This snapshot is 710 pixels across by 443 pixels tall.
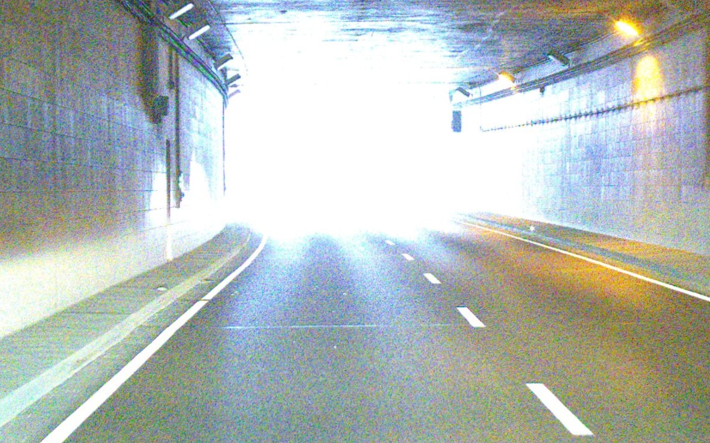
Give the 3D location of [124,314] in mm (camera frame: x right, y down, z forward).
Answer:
(-2359, 950, 21212)

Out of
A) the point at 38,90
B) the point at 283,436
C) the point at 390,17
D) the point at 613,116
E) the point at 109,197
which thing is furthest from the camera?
the point at 613,116

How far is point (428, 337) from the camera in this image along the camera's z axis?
19848mm

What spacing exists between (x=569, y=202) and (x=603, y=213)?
273 inches

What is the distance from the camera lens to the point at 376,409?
544 inches

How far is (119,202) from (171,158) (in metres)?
7.40

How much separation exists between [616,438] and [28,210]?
778cm

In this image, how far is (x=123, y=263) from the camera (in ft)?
85.5

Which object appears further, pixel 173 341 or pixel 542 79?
pixel 542 79

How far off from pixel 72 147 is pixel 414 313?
4.36 meters

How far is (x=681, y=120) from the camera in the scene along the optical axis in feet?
124

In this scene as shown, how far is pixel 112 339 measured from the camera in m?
18.0

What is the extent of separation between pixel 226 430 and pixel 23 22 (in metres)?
6.80

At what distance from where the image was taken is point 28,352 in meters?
16.5

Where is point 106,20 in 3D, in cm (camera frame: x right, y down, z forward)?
(-294, -236, 2444)

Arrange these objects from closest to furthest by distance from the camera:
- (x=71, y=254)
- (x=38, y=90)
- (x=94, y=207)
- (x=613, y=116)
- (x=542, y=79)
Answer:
(x=38, y=90)
(x=71, y=254)
(x=94, y=207)
(x=613, y=116)
(x=542, y=79)

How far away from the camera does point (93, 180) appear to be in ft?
75.9

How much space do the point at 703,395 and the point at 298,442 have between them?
3.91 meters

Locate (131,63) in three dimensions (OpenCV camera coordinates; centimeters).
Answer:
(-295, -208, 2725)

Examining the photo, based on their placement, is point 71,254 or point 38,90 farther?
point 71,254

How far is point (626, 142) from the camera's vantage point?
4499cm

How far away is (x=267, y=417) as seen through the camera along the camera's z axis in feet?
43.7

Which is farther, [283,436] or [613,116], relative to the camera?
[613,116]
